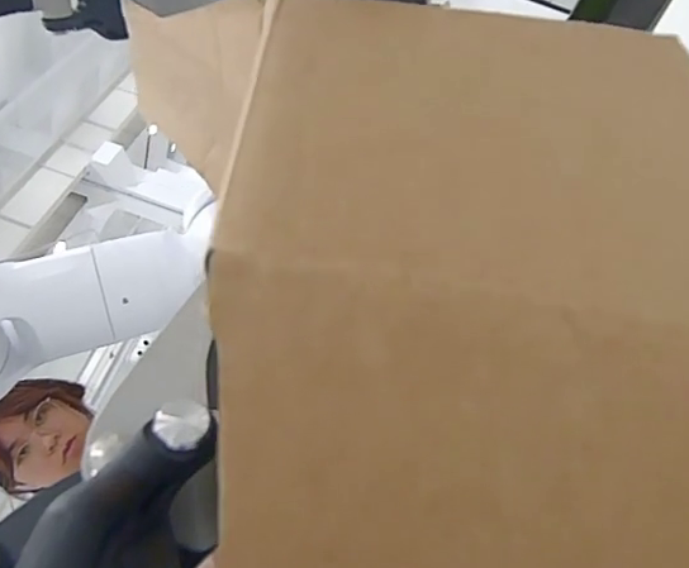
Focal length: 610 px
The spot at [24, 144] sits 212.8 inches from the camera.
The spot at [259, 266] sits 2.5 inches from the camera.
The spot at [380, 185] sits 2.9 inches from the camera.
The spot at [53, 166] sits 218.5 inches from the camera.
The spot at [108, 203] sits 215.4 inches from the camera.
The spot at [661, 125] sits 3.6 inches from the camera.
